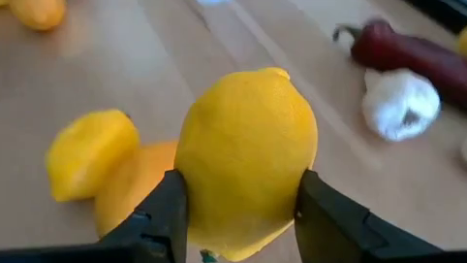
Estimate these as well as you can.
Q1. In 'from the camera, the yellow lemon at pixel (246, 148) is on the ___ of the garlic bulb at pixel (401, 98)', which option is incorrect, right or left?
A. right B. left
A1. A. right

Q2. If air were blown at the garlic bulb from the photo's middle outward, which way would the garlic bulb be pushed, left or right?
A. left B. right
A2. B. right

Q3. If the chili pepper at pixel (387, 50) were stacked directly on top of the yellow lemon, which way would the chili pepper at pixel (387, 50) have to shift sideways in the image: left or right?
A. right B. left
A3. B. left

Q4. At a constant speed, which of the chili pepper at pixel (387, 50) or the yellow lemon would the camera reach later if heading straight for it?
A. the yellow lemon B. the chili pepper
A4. B. the chili pepper

